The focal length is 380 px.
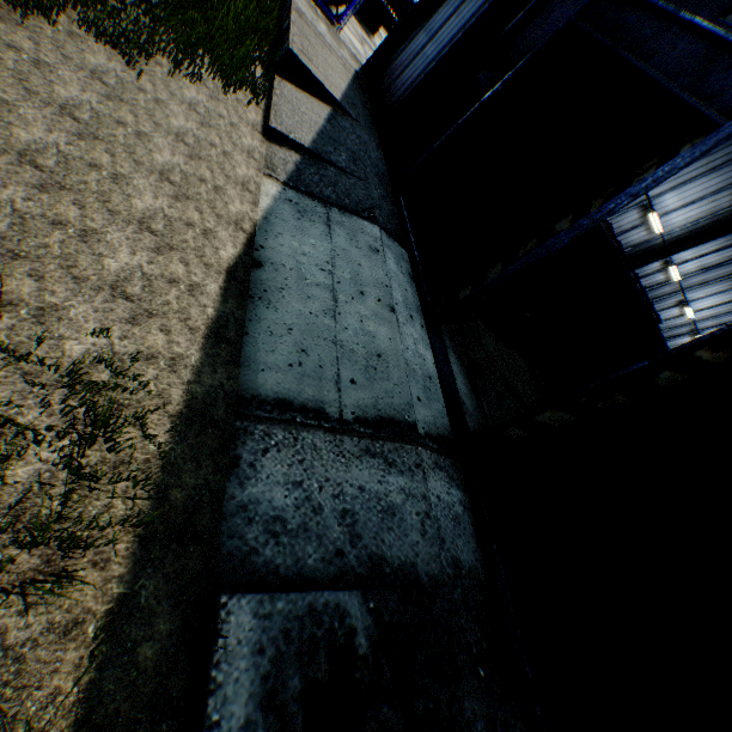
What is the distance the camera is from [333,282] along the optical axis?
18.7ft

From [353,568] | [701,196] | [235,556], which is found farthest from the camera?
[701,196]

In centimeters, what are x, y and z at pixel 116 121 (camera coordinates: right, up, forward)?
(-292, 285, 450)

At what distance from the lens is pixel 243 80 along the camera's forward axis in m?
7.12

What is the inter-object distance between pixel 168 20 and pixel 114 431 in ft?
23.6

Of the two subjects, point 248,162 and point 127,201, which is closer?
point 127,201

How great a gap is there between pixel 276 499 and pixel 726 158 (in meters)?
22.8

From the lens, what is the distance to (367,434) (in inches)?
173

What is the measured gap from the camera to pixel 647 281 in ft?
76.2

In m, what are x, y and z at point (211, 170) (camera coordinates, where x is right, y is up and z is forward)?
(-2.19, 2.74, 5.42)

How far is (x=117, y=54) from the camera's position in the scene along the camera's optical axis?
5.13m

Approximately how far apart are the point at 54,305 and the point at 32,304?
0.44 ft

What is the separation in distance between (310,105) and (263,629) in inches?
391

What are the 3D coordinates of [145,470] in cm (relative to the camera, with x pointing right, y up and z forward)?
(-169, -81, 290)

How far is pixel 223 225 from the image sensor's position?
5.02 metres

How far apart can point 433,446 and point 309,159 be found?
6.05m

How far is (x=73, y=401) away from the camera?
2.77 meters

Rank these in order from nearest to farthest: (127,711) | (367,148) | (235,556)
(127,711) → (235,556) → (367,148)

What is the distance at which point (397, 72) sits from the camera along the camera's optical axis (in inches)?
497

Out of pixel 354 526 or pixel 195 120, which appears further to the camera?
pixel 195 120

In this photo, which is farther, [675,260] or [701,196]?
[675,260]

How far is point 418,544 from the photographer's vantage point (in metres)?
3.89

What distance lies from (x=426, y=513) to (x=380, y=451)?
2.71 ft
